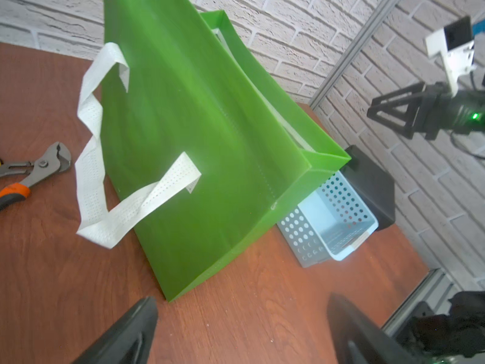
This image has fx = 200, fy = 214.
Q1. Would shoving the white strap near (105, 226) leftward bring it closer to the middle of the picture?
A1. no

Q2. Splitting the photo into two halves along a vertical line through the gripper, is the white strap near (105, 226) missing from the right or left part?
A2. right

